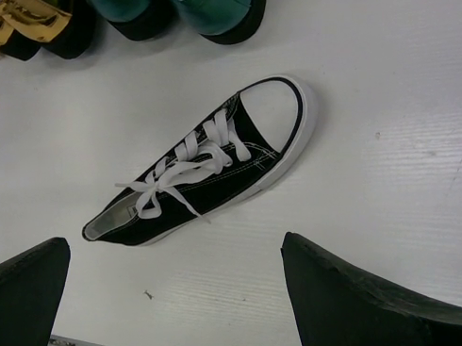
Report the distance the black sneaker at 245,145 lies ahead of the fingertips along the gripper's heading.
Around 0.168 metres.
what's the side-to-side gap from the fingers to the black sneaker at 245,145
0.058 metres to the right.
